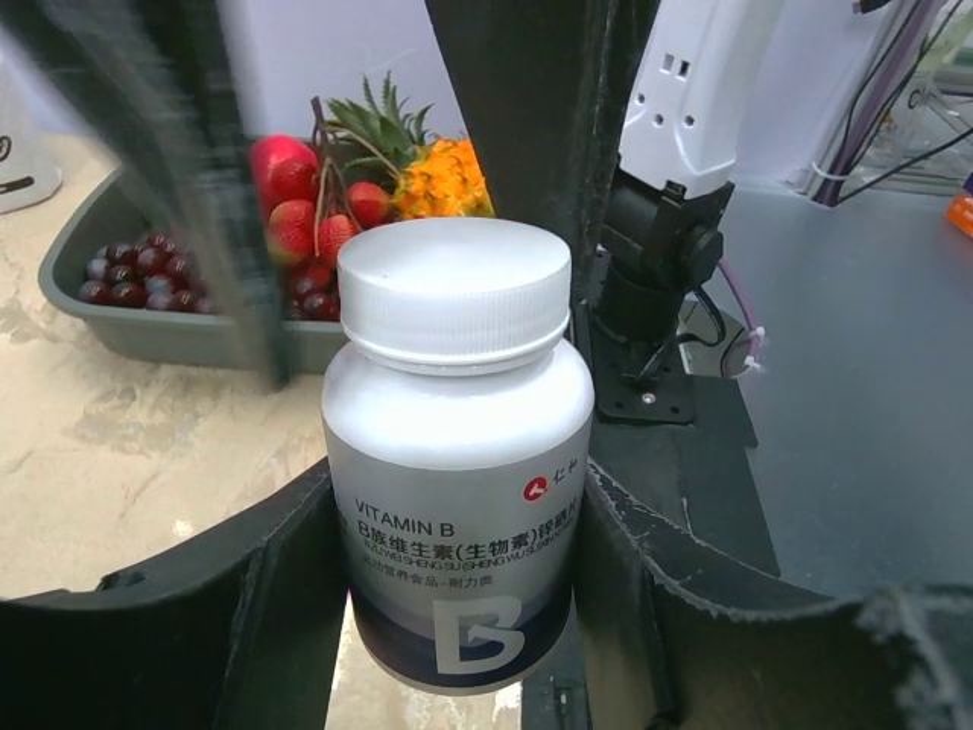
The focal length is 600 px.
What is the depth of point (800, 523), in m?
0.372
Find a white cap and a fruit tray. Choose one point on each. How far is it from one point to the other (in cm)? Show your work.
White cap: at (437, 289), depth ≈ 8.3 cm
Fruit tray: at (149, 335), depth ≈ 38.8 cm
Gap across the image ≈ 22.1 cm
Depth gap = 38.8 - 8.3 = 30.5 cm
Distance = √(gap across the image² + depth gap²) = √(22.1² + 30.5²) = 37.7 cm
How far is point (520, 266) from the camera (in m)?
0.090
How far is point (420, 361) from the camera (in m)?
0.087
